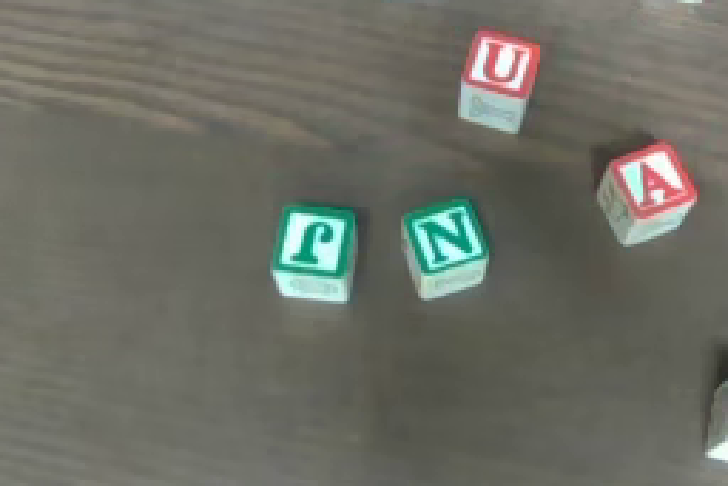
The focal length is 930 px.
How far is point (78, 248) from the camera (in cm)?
40.0
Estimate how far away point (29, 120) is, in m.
0.42
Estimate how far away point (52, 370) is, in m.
0.38
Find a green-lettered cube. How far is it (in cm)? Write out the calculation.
Position in the image: (319, 234)
Edges: (308, 299), (321, 209)
Size in pixels = sqrt((321 - 308)^2 + (299 - 209)^2) = 91 px
Actual size ≈ 3.8 cm
Distance = focal length * actual size / size in pixels = 930 * 3.8 / 91 = 38.8 cm
